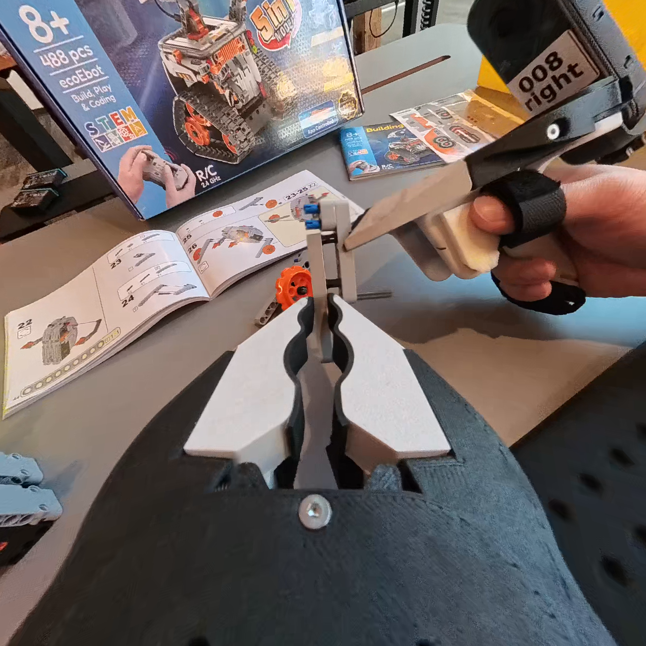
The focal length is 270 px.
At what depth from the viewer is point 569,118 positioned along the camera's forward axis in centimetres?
11.6

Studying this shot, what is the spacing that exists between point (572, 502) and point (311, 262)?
172mm

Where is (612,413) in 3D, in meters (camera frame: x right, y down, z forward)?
(0.156, 0.049, 0.146)

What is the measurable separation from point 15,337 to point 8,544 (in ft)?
0.630

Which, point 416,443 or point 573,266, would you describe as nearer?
point 416,443

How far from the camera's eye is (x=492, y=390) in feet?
0.586

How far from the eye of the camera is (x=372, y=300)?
0.232 meters

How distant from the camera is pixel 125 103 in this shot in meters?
0.260

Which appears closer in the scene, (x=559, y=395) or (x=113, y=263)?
(x=559, y=395)

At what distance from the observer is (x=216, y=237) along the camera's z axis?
0.288 metres

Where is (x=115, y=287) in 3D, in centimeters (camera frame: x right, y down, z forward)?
(-19.9, -3.4, 26.0)

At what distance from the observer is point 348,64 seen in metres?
0.336

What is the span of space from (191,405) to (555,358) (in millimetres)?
224

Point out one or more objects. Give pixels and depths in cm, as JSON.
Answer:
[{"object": "grey beam", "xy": [320, 279], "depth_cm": 14.8}]

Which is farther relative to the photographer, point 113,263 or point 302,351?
point 113,263

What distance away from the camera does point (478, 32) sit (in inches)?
6.48

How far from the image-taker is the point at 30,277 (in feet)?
1.019

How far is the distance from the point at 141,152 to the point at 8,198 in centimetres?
34.5
